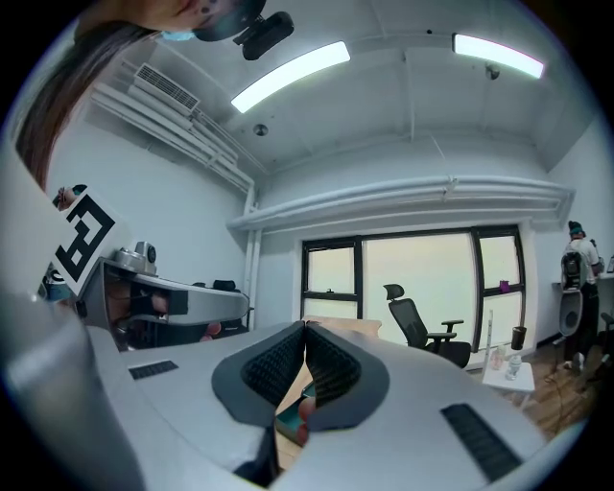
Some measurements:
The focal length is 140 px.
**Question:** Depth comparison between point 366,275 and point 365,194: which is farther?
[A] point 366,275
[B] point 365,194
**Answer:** [A]

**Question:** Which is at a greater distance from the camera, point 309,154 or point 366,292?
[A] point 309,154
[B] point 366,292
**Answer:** [A]

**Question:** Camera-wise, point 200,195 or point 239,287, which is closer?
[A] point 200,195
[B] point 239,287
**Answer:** [A]

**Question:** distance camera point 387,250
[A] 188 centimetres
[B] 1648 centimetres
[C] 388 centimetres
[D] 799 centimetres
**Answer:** [A]

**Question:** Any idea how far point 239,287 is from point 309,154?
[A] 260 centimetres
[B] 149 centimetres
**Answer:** [A]

